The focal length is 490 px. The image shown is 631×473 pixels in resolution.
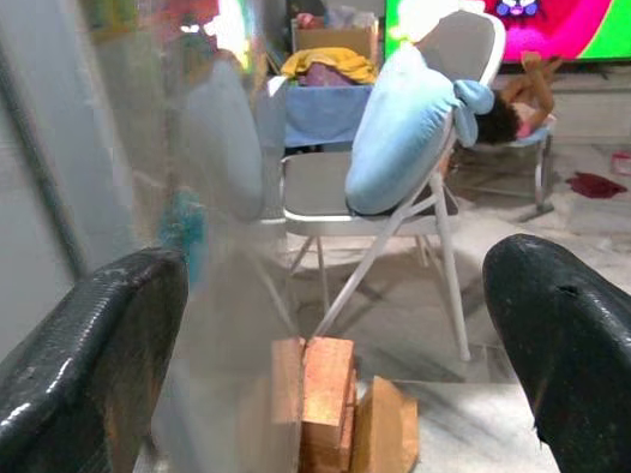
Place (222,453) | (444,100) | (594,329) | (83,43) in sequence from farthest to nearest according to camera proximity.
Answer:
(444,100), (222,453), (83,43), (594,329)

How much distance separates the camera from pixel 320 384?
2.795 feet

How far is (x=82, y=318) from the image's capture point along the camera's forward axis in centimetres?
6.6

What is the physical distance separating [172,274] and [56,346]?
0.109 ft

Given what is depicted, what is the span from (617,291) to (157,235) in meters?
0.231

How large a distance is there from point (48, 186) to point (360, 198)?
71.1cm

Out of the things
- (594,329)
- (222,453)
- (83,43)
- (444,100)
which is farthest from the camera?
(444,100)

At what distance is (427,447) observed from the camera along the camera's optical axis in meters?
0.941

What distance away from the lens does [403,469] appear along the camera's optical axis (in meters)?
0.876

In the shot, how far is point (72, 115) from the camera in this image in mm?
209

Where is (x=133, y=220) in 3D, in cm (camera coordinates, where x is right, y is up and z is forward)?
(-9.0, 0.8, 24.0)

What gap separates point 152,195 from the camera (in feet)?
0.849

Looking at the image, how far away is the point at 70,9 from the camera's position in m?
0.195

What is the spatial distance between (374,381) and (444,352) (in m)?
0.248

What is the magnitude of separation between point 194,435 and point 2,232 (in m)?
0.175

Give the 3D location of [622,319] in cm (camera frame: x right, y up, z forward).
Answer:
(4.1, -1.1, 6.6)

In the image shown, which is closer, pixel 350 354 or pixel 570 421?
pixel 570 421

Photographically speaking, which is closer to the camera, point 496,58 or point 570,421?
point 570,421

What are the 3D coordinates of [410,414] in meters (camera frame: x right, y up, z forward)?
(0.191, -0.359, 0.980)

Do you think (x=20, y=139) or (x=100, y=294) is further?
(x=20, y=139)

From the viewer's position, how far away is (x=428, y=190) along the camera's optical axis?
91.1cm

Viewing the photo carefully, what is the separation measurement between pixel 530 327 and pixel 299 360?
79.1cm

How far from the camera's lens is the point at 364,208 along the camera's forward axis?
0.910m
